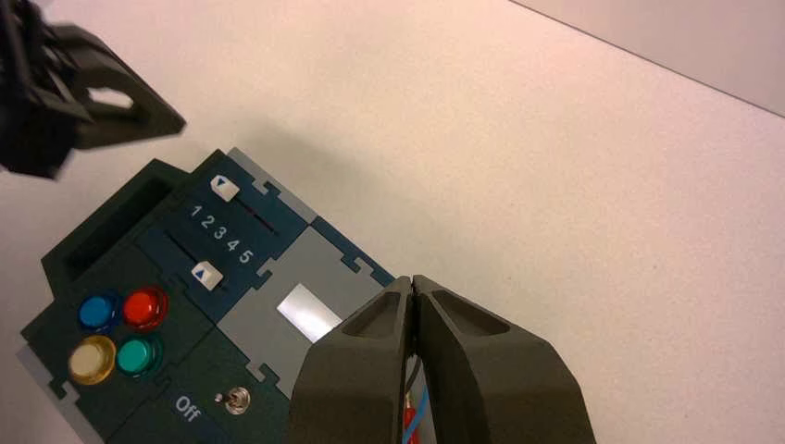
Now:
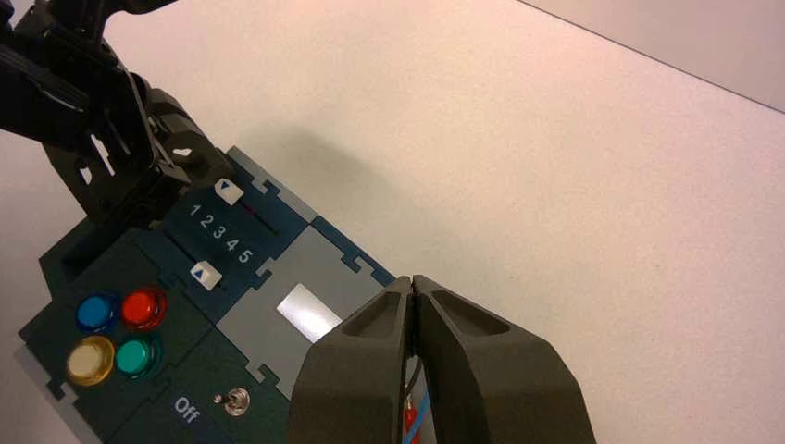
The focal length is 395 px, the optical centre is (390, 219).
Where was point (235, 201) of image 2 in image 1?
[231, 198]
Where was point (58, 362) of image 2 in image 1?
[60, 361]
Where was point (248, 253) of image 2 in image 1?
[249, 254]
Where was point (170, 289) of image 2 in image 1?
[171, 288]
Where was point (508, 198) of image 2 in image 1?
[507, 199]
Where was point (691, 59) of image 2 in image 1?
[689, 61]
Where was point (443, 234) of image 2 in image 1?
[443, 235]
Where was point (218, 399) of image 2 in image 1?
[218, 398]
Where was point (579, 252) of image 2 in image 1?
[577, 253]
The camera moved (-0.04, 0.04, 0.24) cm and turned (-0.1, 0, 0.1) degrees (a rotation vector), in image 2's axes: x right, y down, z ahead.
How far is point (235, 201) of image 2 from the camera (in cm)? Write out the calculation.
Same point in image 1: (231, 198)
Lens distortion: small
With the camera's turn undone = (231, 198) rotated by (0.1, 0, -0.1) degrees = (231, 198)
Disparity in x = 231 - 235 = -4 px, too small to triangulate
Estimated depth ≈ 30.9 cm
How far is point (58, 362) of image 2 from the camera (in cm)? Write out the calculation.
Same point in image 1: (60, 361)
Lens distortion: small
With the camera's turn undone = (60, 361) rotated by (0.1, 0, -0.1) degrees = (60, 361)
Disparity in x = 60 - 58 = 2 px, too small to triangulate
Estimated depth ≈ 27.3 cm
